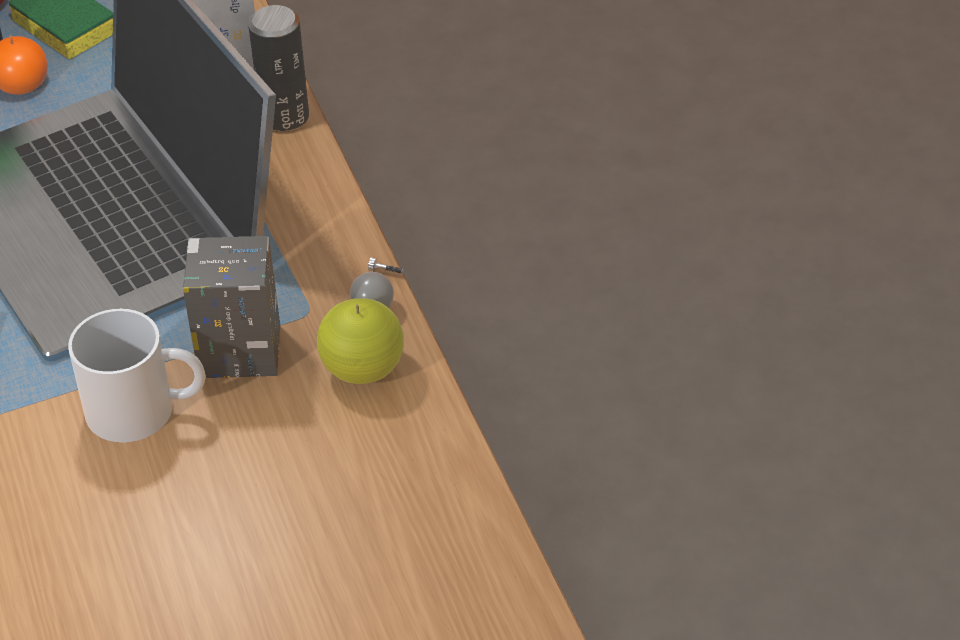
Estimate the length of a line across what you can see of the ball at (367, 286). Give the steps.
Real size ≈ 3.9 cm
Edge pixels: (353, 283), (393, 292)
Apparent size = √((393 - 353)² + (292 - 283)²) = 41 px
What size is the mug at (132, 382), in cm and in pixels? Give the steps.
Real size ≈ 11.9 cm
Edge pixels: (76, 327), (168, 418)
Apparent size = √((168 - 76)² + (418 - 327)²) = 129 px
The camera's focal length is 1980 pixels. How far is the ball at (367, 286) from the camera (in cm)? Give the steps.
Depth = focal length · real size / apparent size = 1980 · 3.9 / 41 = 188.3 cm
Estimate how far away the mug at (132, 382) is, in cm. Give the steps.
Depth = focal length · real size / apparent size = 1980 · 11.9 / 129 = 182.7 cm
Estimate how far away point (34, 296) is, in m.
1.94
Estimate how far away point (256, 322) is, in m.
1.82
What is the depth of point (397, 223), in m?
3.30
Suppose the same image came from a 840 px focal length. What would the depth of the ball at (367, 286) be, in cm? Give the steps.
Depth = focal length · real size / apparent size = 840 · 3.9 / 41 = 79.9 cm
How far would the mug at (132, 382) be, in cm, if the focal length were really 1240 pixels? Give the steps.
Depth = focal length · real size / apparent size = 1240 · 11.9 / 129 = 114.4 cm
